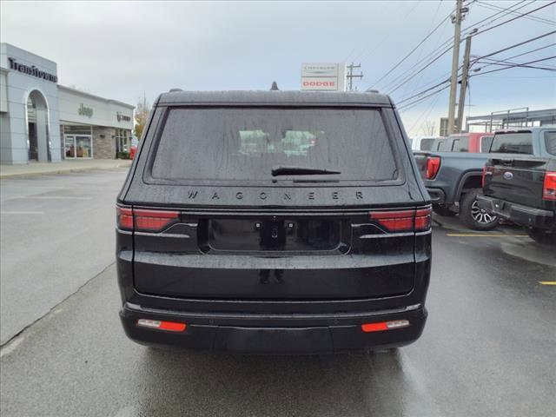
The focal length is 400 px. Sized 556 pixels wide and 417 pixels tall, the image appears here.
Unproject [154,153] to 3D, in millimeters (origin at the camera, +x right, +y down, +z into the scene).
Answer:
(-739, -329, 2367)

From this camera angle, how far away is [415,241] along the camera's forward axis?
91.6 inches

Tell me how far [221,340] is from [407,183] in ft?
4.59

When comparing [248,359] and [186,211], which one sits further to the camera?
[248,359]

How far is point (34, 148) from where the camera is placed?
92.2 feet

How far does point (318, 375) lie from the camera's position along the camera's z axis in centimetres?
288

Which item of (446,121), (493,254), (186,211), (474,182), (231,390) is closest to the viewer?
(186,211)

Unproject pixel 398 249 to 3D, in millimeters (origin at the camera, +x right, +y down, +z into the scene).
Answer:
(697, 239, 2299)

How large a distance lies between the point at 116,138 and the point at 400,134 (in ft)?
145

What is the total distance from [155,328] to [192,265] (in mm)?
451

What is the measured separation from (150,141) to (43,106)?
29.6 meters

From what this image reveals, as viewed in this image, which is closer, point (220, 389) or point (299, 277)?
point (299, 277)

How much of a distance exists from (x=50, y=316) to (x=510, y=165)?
653cm

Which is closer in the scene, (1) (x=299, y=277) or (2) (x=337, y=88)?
(1) (x=299, y=277)

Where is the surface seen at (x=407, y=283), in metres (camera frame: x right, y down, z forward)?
(0.75, 0.44, 2.30)

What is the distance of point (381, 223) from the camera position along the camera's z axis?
2266 mm

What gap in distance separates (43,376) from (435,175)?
7515 millimetres

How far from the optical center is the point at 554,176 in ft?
17.5

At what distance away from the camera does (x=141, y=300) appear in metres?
2.29

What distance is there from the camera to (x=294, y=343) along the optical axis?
224 cm

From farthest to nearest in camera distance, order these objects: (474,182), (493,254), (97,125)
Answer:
(97,125)
(474,182)
(493,254)

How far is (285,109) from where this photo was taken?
97.2 inches

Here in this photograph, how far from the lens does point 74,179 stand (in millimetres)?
18906
